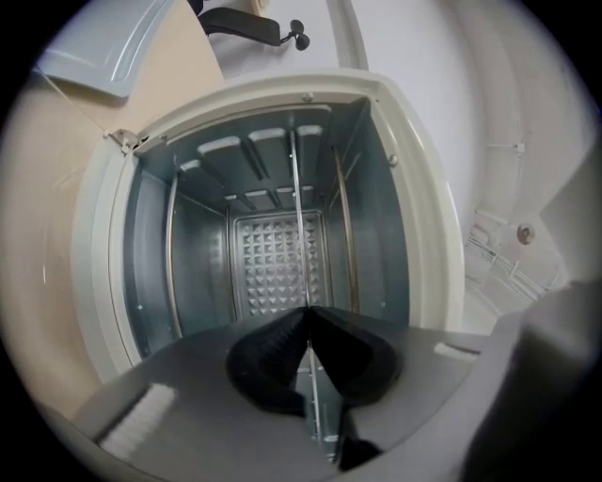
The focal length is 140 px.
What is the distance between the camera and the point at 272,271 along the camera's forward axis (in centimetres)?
29.2

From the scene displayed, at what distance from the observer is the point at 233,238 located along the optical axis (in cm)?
29.5

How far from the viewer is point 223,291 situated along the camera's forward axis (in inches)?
9.56

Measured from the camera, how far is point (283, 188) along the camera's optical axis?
8.02 inches

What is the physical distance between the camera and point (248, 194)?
0.679 feet

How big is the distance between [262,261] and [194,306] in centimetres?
15.9

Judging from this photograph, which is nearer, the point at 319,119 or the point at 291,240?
the point at 319,119

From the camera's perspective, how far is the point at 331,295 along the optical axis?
0.276 meters

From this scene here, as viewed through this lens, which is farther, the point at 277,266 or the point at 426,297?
the point at 277,266

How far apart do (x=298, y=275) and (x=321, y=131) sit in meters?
0.253

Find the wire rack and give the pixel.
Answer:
[297, 216]

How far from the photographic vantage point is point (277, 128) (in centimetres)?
9.6

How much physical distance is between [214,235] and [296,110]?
24.9cm

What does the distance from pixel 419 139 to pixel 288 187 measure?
17.3cm

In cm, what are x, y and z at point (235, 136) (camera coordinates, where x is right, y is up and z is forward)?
(-5.7, 8.8, 9.6)

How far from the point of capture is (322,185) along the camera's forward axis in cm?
20.5

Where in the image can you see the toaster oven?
(103, 282)

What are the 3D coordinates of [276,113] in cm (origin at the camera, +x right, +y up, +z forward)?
(-2.1, 9.4, 8.2)

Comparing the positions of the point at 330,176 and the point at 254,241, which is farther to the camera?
the point at 254,241
